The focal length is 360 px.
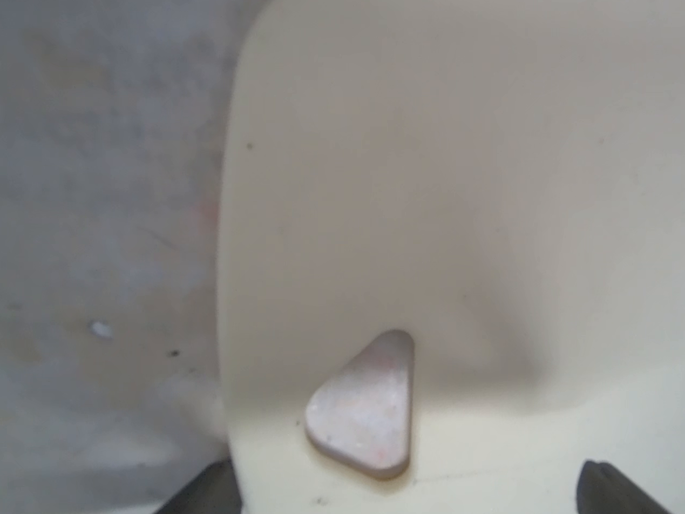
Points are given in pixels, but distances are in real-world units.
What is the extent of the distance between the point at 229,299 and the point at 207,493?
0.139 feet

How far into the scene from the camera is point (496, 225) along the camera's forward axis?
7.7cm

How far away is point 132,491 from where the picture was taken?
92mm

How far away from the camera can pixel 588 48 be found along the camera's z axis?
2.68 inches

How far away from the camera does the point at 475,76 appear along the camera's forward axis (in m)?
0.07

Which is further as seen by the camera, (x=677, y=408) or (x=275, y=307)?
(x=677, y=408)

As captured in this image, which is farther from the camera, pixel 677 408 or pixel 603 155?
pixel 677 408

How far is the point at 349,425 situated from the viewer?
0.09 meters

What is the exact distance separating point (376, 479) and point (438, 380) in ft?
0.11

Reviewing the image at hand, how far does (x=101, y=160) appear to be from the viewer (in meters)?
0.07

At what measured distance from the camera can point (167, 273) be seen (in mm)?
76

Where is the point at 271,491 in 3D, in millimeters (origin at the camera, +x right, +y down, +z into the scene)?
(-17, 56, 95)

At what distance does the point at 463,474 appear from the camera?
0.332 ft

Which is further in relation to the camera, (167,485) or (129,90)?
(167,485)

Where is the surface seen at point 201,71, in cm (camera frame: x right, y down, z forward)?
(-2.2, -2.9, 6.5)

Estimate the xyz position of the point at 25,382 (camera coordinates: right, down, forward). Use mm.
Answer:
(-60, 23, 81)

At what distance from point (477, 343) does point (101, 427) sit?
86mm

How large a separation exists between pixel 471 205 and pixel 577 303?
0.04 metres

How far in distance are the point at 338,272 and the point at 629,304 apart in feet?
0.26

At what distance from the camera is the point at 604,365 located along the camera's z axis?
0.09 meters

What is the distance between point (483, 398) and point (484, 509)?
4.3 cm
